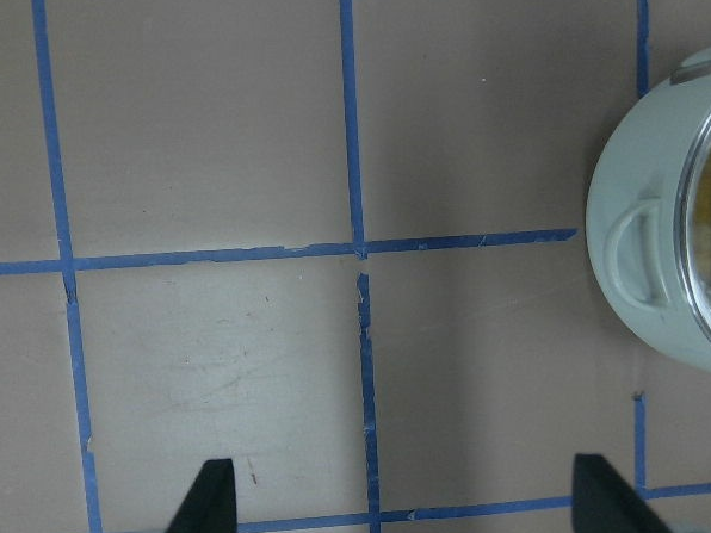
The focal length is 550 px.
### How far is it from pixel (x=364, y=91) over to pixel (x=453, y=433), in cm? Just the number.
29.7

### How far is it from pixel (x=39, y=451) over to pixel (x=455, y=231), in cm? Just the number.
39.2

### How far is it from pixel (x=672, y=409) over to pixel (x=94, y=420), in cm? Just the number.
49.7

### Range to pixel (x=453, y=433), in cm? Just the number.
47.7

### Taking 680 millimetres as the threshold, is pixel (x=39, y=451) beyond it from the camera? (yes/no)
no

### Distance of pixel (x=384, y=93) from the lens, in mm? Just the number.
446

